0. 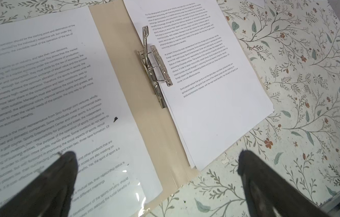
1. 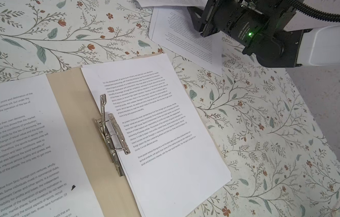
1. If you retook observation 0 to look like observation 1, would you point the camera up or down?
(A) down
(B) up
(B)
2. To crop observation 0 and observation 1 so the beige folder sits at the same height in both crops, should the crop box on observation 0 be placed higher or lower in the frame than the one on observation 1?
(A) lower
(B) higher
(B)
